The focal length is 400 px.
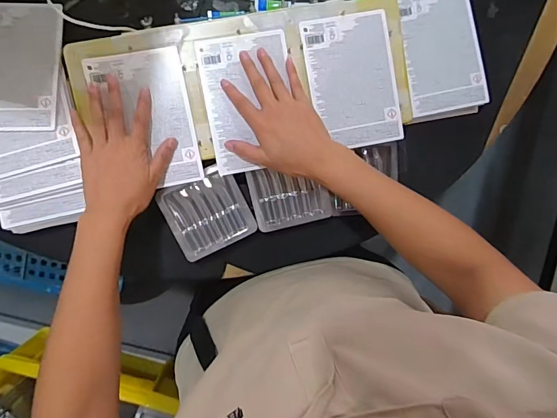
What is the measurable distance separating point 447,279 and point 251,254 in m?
0.27

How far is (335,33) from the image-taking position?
0.51 meters

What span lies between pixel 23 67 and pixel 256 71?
29.0 centimetres

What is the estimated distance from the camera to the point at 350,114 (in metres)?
0.52

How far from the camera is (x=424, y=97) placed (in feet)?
1.82

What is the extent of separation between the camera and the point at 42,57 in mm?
495

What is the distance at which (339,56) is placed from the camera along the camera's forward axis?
0.51 metres

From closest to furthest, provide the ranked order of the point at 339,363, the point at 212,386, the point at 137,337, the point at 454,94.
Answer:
the point at 339,363 → the point at 212,386 → the point at 454,94 → the point at 137,337

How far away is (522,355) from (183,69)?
45.6cm

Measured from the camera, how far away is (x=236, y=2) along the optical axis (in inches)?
21.06

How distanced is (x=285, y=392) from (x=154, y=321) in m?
0.86

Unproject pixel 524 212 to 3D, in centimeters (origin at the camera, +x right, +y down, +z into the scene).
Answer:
(88.9, 1.2, 143.0)

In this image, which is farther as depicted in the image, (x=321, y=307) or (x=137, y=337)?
(x=137, y=337)

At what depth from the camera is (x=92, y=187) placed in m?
0.46

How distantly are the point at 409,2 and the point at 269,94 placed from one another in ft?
0.81

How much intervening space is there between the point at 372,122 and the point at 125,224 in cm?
33.6

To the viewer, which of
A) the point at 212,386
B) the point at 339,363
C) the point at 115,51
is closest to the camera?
the point at 339,363

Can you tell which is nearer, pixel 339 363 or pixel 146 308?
pixel 339 363

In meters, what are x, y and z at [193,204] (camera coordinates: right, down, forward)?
(-0.113, -0.006, 0.527)

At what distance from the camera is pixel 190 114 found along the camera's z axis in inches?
19.88

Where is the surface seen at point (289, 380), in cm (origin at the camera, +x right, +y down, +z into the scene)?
(0.8, 12.6, 29.0)

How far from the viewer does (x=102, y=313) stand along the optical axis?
0.41 m

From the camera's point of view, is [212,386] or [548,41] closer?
[212,386]
